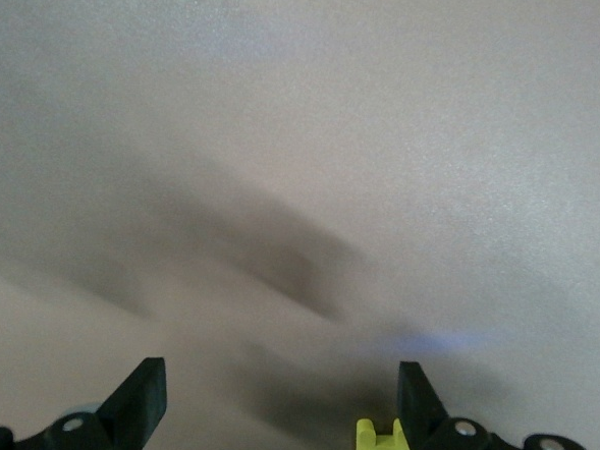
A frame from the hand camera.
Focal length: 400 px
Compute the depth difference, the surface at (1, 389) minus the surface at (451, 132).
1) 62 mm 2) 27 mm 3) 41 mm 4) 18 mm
3)

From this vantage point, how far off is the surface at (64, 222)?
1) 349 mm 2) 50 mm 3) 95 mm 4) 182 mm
4)

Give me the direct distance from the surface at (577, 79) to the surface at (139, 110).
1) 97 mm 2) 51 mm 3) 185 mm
3)

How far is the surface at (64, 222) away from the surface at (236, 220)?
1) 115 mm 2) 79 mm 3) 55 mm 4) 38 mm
2)

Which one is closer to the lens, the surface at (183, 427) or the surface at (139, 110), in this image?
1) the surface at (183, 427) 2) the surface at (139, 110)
2)

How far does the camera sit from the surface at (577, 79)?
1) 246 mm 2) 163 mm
2)

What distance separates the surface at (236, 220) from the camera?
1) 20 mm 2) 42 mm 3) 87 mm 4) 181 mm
4)

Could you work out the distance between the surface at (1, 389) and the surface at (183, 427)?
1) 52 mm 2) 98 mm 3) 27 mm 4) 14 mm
2)

